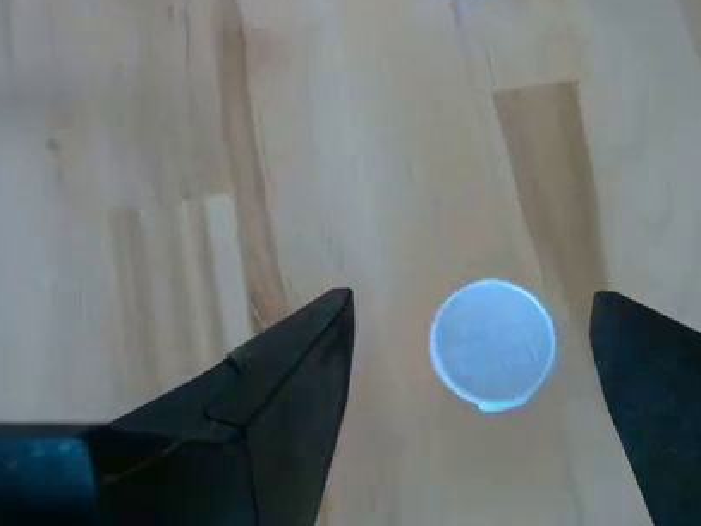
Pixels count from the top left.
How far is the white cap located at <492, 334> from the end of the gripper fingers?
0.8 cm.
